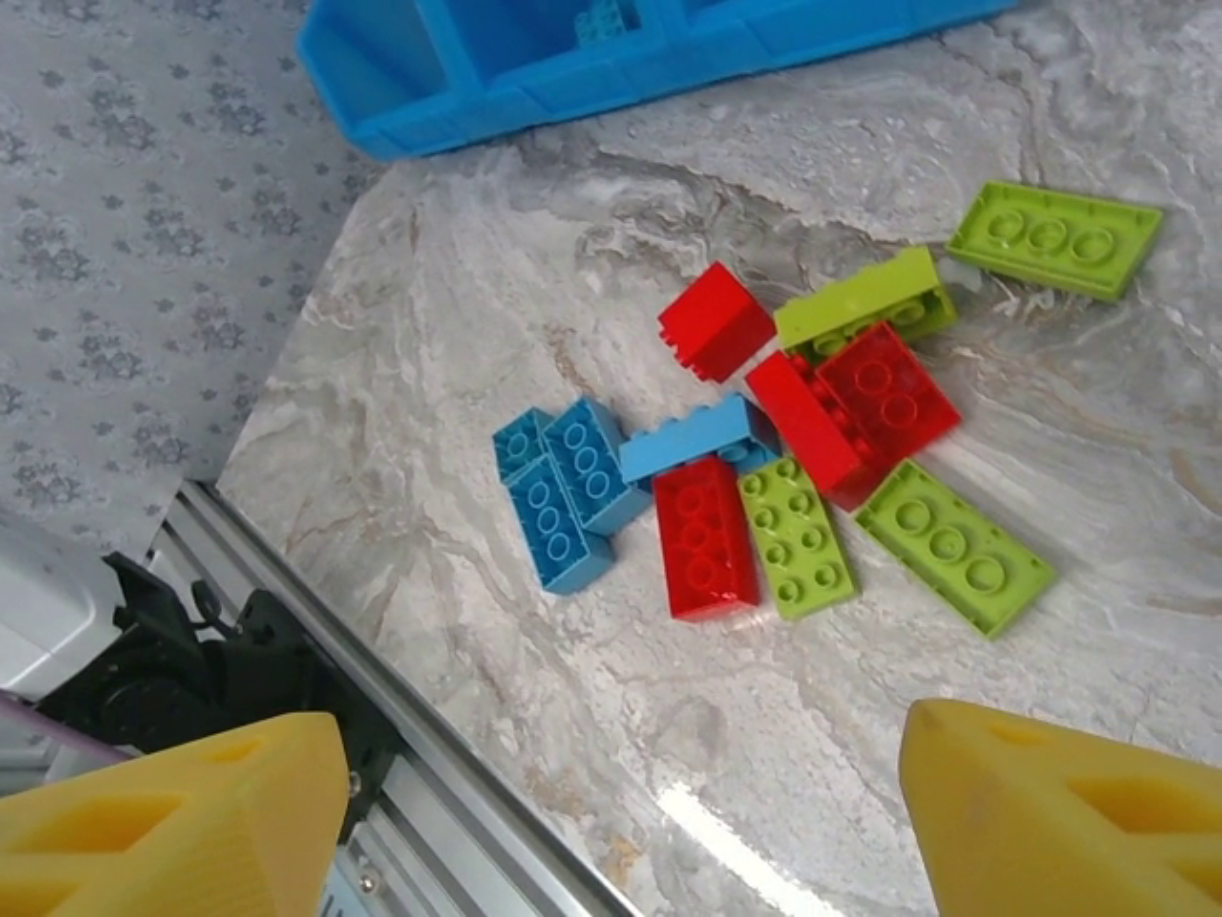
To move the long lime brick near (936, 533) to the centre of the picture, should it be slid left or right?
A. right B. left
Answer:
B
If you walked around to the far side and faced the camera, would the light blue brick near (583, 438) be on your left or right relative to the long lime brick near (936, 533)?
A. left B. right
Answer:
B
